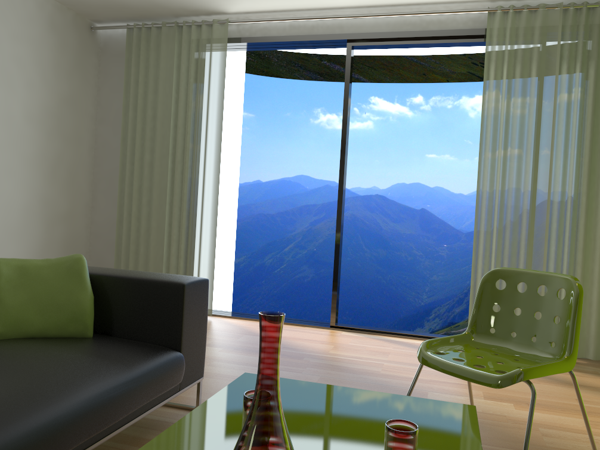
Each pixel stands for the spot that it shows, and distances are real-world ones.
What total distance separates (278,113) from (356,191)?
2218mm

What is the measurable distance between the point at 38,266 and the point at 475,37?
3566 millimetres

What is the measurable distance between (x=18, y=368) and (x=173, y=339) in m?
0.65

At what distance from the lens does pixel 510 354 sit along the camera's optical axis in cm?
220

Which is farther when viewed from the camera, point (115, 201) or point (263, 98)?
point (263, 98)

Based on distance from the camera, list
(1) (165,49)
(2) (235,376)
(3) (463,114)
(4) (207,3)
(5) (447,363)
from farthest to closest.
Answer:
(3) (463,114), (1) (165,49), (4) (207,3), (2) (235,376), (5) (447,363)

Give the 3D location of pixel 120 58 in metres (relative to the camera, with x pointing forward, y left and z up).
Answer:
(5.01, 1.70, 1.57)

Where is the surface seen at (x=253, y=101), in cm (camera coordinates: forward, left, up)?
(1043, 92, 244)

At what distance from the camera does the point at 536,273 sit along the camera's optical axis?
2.25 metres

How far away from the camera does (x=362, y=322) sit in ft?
34.7

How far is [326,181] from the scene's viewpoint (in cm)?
1064

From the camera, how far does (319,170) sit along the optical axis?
10647 millimetres

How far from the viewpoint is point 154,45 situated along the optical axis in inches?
188

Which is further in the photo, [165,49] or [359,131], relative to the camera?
[359,131]

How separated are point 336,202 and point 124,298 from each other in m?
8.48

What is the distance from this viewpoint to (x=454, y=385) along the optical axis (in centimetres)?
309

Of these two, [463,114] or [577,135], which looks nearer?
[577,135]

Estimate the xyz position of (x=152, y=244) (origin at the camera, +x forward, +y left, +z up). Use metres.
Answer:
(4.75, 1.32, -0.18)

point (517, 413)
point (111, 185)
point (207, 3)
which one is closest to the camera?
point (517, 413)

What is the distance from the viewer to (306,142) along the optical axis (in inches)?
419

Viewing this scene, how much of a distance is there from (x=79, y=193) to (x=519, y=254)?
385 cm

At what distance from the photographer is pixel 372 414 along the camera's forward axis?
1.59 m

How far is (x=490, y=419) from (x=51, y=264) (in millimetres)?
2159
